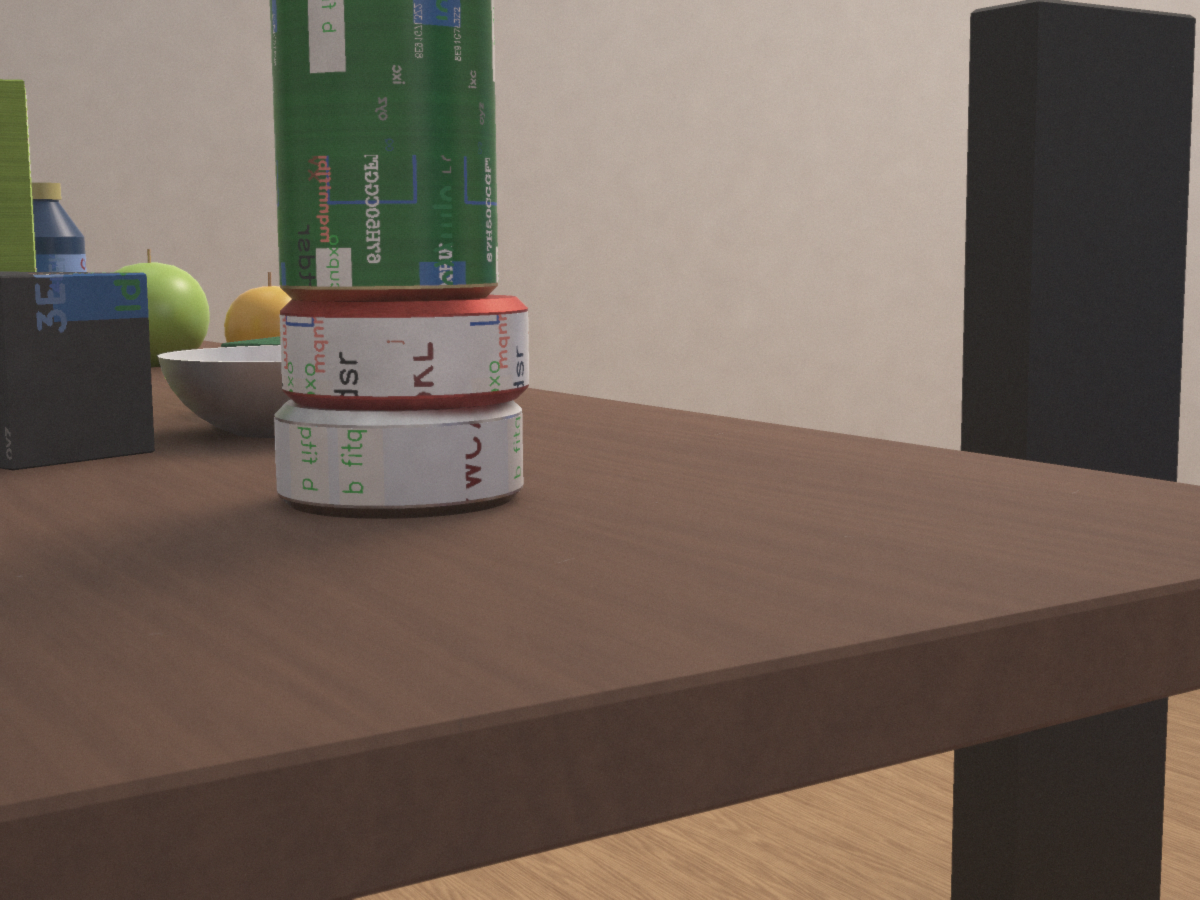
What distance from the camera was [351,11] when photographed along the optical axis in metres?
0.48

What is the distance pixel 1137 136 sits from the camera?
1.60 metres

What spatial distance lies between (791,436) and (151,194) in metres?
4.33

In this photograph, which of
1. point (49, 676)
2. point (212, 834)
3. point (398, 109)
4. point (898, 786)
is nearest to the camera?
point (212, 834)

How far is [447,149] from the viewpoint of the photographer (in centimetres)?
49.8

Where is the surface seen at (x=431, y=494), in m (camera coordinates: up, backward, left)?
(-0.014, -0.502, 0.054)

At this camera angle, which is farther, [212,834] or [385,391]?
[385,391]

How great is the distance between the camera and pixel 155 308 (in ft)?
3.67

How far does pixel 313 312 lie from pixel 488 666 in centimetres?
21.1

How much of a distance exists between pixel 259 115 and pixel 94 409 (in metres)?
4.12

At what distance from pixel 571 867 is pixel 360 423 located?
1.68 meters

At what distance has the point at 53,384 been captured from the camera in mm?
632

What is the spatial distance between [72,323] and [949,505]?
1.181 ft

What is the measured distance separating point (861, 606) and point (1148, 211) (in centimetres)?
137.3

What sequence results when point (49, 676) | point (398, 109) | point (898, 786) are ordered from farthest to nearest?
point (898, 786) > point (398, 109) > point (49, 676)

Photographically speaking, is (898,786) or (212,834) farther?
(898,786)

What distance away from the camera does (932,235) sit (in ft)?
13.16

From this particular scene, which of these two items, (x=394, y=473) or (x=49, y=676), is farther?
(x=394, y=473)

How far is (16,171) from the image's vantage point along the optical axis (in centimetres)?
80.6

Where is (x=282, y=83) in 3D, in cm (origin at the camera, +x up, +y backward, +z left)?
(11.9, -50.3, 10.3)

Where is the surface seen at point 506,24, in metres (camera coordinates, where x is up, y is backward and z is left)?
(1.177, -4.297, 0.259)

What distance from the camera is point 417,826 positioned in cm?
28.6

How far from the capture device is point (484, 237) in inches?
20.28
